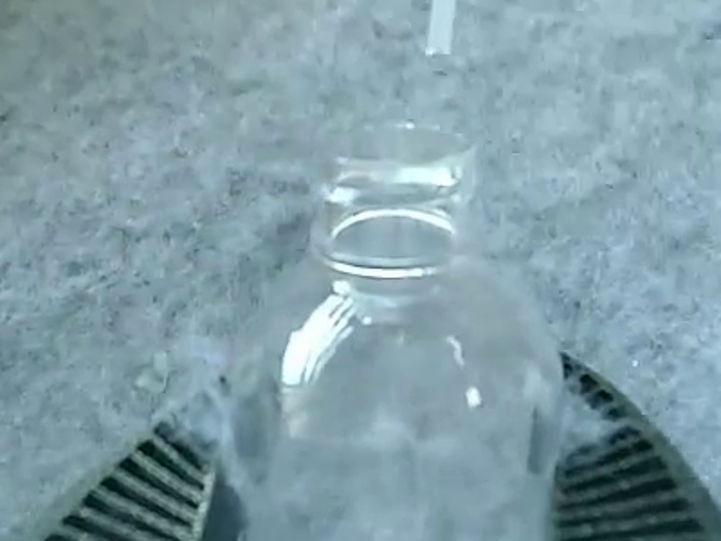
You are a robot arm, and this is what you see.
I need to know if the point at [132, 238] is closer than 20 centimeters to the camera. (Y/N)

N

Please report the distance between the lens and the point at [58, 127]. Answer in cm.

27.8

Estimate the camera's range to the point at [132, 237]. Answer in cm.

24.6

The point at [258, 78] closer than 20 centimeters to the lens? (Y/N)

N

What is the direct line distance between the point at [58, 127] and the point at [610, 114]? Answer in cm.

18.3

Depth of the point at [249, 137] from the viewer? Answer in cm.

26.3

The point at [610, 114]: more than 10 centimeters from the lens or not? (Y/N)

Y

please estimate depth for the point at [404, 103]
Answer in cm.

26.3

